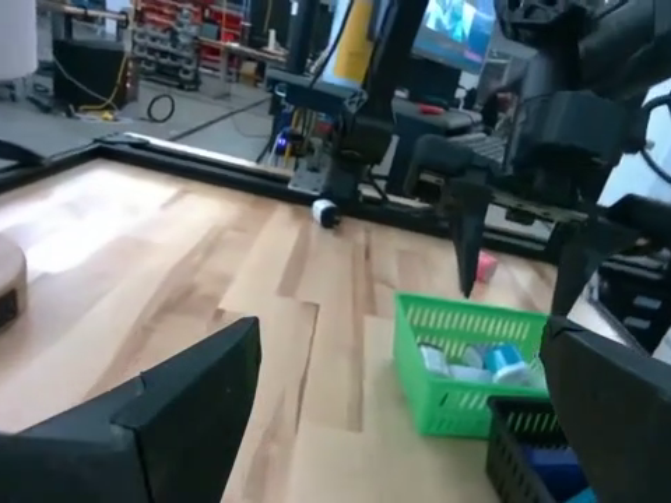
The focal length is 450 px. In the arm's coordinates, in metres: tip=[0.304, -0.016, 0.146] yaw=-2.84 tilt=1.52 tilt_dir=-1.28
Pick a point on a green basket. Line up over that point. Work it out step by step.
Green basket: pixel (448, 323)
Spot straight below the gripper: below the image
Offset right in the image ≈ 0.096 m
Offset up in the image ≈ 0.245 m
Image right, in the arm's axes = (cos(yaw), sin(yaw)) = (cos(-2.84), sin(-2.84)) = (-0.955, -0.297)
Image up, in the arm's axes = (-sin(yaw), cos(yaw)) = (0.297, -0.955)
Move = offset right × image right + offset up × image up = 0.096 × (-0.955, -0.297) + 0.245 × (0.297, -0.955) = (-0.019, -0.262) m
New position = tip + move = (0.304, -0.016) + (-0.019, -0.262) = (0.285, -0.278) m
Length of the move = √((-0.019)² + (-0.262)²) = 0.263 m
Lined up before moving (within 0.02 m)? 0.263 ≥ 0.02, so no
